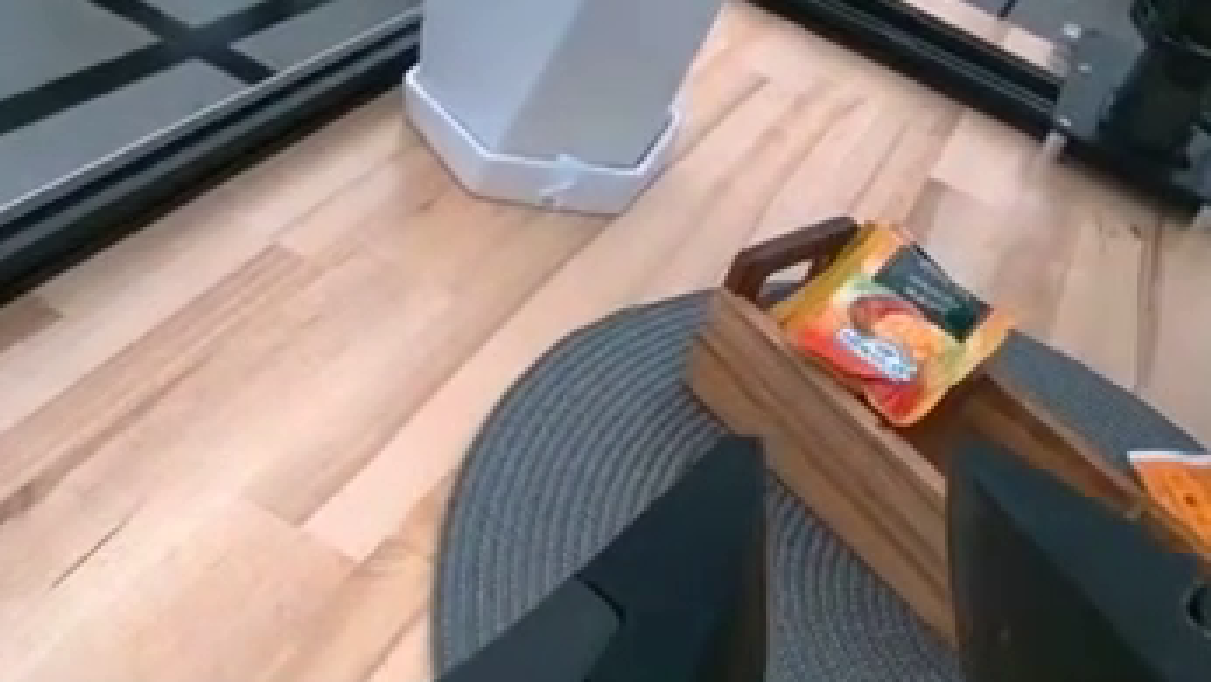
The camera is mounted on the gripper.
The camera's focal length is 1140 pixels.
- In this image, is the orange sachet @ x=883, y=320 narrower than 40 mm? Yes or no?
= No
- Depth estimate for the orange sachet @ x=883, y=320, please. In mm, please. A rough figure will do. Leave out the unit.
= 420
- Can you tell how far the wooden tray is from the camera, in mm? A rough figure will do. Leave out the unit.
= 394
